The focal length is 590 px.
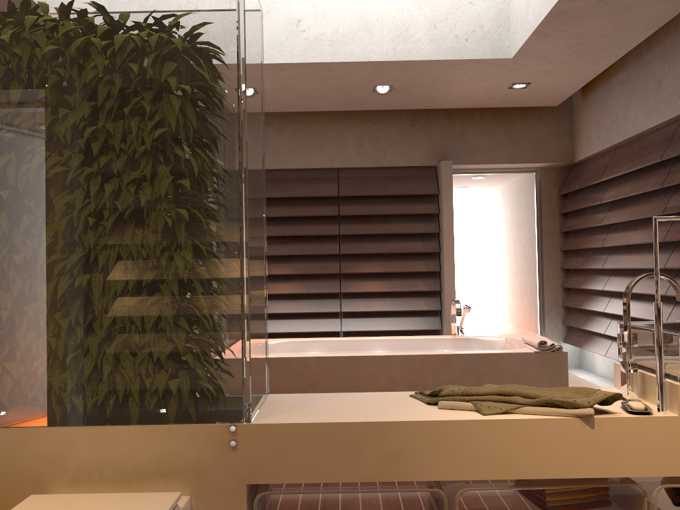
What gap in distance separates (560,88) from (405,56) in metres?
1.61

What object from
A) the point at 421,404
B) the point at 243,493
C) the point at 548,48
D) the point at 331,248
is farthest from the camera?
the point at 331,248

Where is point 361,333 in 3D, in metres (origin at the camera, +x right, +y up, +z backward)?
(0.21, -0.78, -5.82)

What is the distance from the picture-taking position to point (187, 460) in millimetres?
1476

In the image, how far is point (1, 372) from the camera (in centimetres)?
148

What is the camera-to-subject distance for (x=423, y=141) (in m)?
5.85

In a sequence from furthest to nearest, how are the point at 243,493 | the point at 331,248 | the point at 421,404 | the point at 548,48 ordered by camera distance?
the point at 331,248 > the point at 548,48 > the point at 421,404 > the point at 243,493

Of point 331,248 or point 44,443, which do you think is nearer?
point 44,443

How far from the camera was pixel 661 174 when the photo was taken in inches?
166

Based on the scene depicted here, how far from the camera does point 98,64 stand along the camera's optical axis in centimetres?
150

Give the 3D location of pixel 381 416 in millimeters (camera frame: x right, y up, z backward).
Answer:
(107, -418, -1523)

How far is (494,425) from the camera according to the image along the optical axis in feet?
4.84

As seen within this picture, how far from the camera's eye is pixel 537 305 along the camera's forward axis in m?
6.09

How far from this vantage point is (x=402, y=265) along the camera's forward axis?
5.77m

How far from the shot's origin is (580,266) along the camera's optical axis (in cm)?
557

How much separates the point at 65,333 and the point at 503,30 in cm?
384

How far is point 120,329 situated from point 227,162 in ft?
1.64

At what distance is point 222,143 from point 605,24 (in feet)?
10.5

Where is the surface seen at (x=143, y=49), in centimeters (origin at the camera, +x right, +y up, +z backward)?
(-50, 52, -150)

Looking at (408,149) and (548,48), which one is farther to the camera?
(408,149)

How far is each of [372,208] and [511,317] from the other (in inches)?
73.0

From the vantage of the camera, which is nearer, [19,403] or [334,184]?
[19,403]

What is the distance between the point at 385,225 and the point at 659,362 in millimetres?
4348
